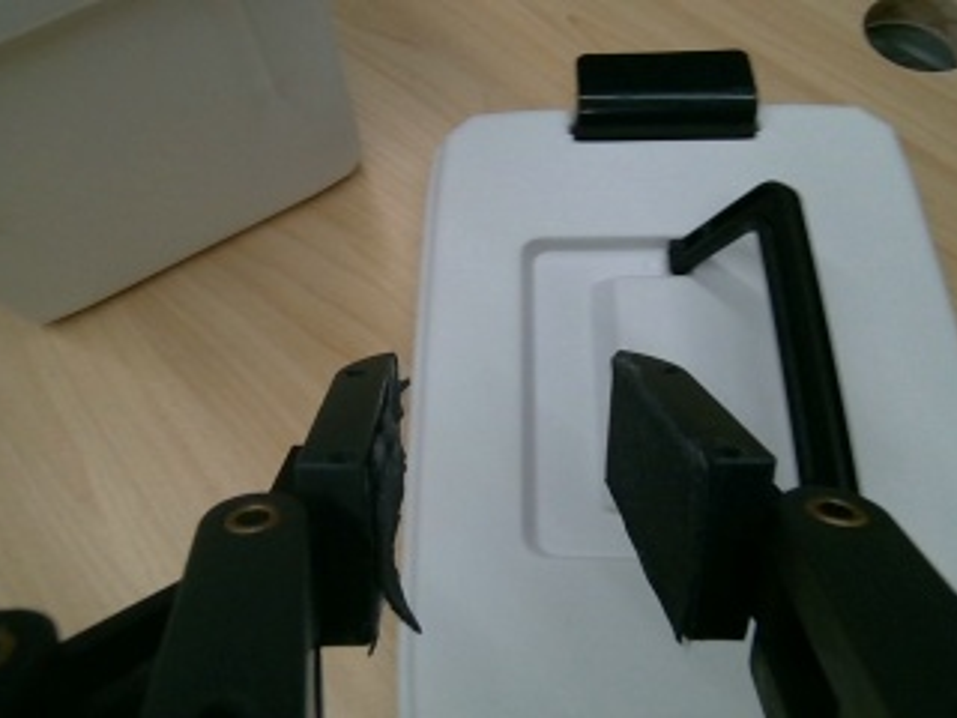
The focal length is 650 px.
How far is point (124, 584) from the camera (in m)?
0.222
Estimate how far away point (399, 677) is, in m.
0.188
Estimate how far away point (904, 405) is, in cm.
20.2
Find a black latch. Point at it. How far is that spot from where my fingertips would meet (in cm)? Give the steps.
Where the fingertips would meet: at (505, 396), depth ≈ 11.2 cm
Black latch: at (668, 91), depth ≈ 23.3 cm
Ahead = object depth - fingertip depth = 23.3 - 11.2 = 12.1 cm
Right of the fingertips ≈ 6.9 cm
Down from the fingertips ≈ -10.3 cm
Total distance = sqrt(ahead^2 + right^2 + down^2) = sqrt(12.1^2 + 6.9^2 + (-10.3)^2) = 17.3 cm
